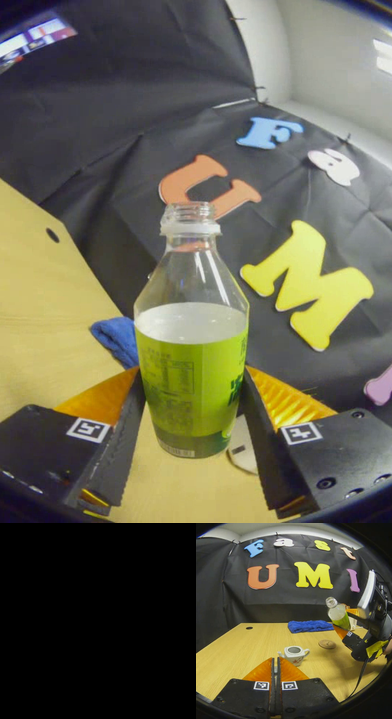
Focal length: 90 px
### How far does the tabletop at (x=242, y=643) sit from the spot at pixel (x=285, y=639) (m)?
Looks like 0.220 m.

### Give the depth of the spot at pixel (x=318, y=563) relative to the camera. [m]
Approximately 0.643 m.

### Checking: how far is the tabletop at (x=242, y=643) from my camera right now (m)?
Roughly 0.356 m.

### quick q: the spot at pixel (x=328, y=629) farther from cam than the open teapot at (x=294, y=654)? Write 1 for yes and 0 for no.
1

